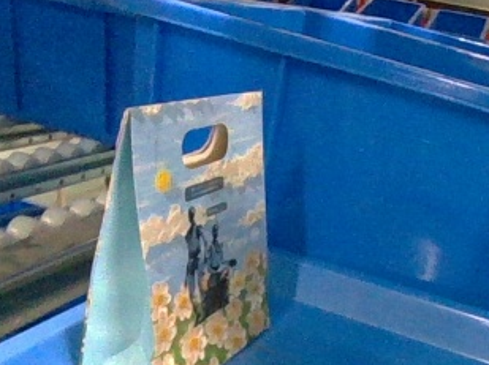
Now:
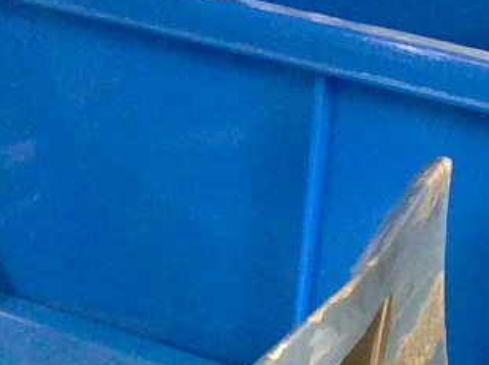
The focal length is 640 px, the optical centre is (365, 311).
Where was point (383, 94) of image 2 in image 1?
out of view
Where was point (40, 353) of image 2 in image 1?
[327, 289]
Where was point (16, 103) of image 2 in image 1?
[363, 138]
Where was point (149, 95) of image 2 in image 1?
[453, 141]
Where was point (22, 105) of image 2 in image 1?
[367, 139]
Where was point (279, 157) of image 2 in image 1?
out of view
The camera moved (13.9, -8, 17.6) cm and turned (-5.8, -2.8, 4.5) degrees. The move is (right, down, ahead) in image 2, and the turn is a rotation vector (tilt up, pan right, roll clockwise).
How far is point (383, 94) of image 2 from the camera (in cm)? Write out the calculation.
In image 1: out of view, so can't triangulate
Depth by eye ≈ 19.2 cm
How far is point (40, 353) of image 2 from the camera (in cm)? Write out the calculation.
In image 1: (327, 289)
Lens distortion: small
Corrected for the turn = (327, 289) rotated by (5.8, 2.8, -4.5) degrees = (354, 226)
Shift in x = 354 − 40 = 314 px
Pixels from centre = 354 − 365 = -11 px
Depth = (focal length × move right − pixels from centre × move ahead) / shift = (640 × 13.9 − (-11) × 17.6) / 314 = (8896 − (-193.6)) / 314 = 9089.6 / 314 = 28.9 cm
